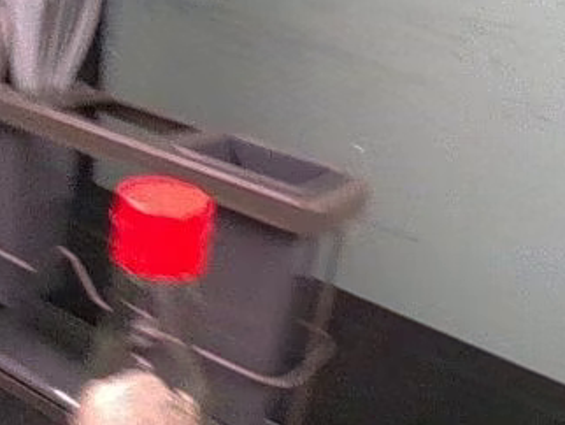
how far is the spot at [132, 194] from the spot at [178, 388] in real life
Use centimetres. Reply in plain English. Straight-line distance, the spot at [178, 388] to the spot at [132, 194]: 6.4 centimeters.
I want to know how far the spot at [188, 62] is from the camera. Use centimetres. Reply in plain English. The range from the camera to the spot at [188, 62] is 95.1 centimeters.
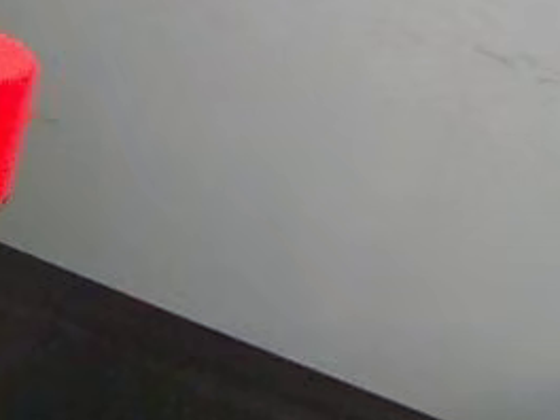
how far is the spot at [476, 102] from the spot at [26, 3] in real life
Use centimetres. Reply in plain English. Straight-line distance, the spot at [26, 3] to the spot at [476, 102]: 36.8 centimeters.
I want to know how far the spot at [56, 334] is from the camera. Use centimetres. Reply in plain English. The range from the camera to the spot at [56, 334] is 36.4 centimeters.
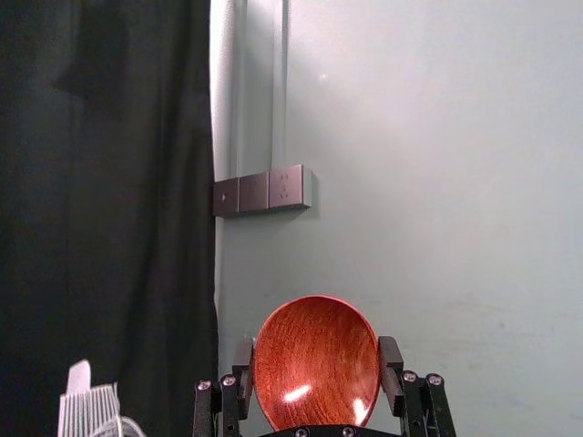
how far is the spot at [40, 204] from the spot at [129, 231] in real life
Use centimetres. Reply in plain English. Straight-line distance, the spot at [129, 231] to the spot at [40, 204]: 17.5 centimeters.
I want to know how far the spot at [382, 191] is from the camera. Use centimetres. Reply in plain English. The range from the camera to the spot at [382, 191] is 69.5 centimeters.
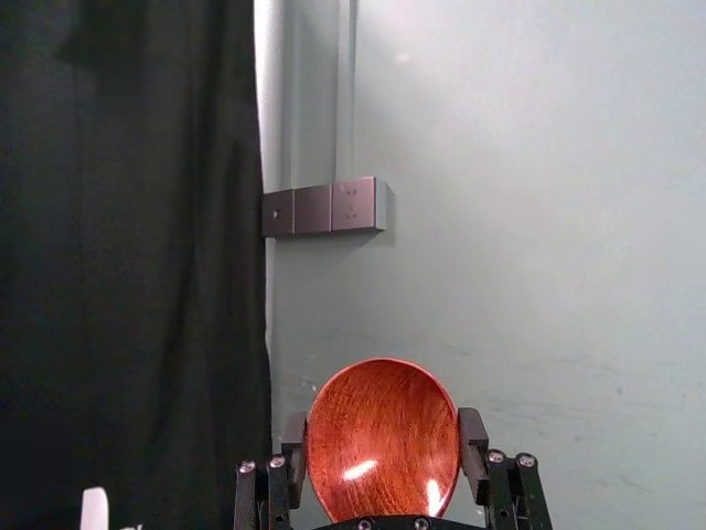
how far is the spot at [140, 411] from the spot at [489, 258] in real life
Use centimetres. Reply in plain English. Straight-line distance, the spot at [489, 258] to the spot at [140, 411]: 64.7 centimeters.
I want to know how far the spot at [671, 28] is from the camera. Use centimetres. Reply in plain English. The range from the camera to the spot at [671, 28] is 53.2 centimeters.
